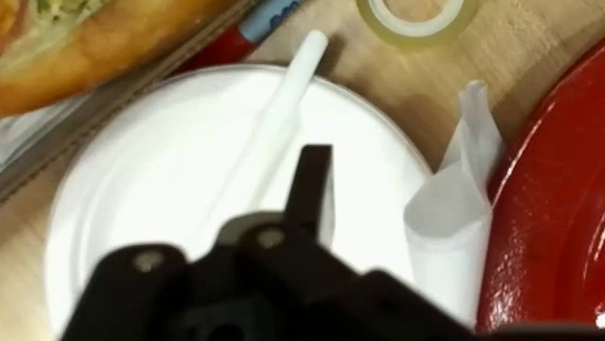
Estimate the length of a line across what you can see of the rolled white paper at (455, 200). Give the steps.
Actual size ≈ 2.5 cm
Endpoints: (413, 195), (491, 206)
Size in pixels = √((491 − 413)² + (206 − 195)²) = 79 px
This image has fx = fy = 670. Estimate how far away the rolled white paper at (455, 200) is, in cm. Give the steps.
Distance = focal length × actual size / size in pixels = 670 × 2.5 / 79 = 21.2 cm
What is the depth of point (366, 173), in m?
0.253
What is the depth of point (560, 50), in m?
0.258
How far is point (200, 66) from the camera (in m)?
0.260
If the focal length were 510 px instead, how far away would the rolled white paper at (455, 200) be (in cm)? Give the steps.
Distance = focal length × actual size / size in pixels = 510 × 2.5 / 79 = 16.1 cm
